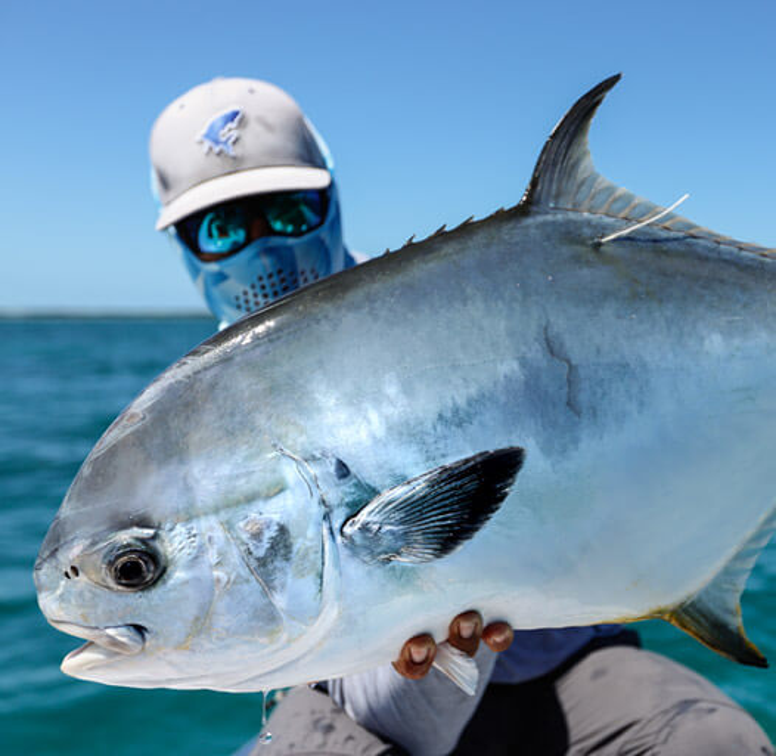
Does the blue sunglasses lie beyond 70 centimetres of the camera?
Yes.
Which is more close to camera, the baseball cap at (232, 146) or the surface at (188, 486)?
surface at (188, 486)
Measure the surface at (303, 455) to the baseball cap at (232, 146), straight line. (in cm)
52.0
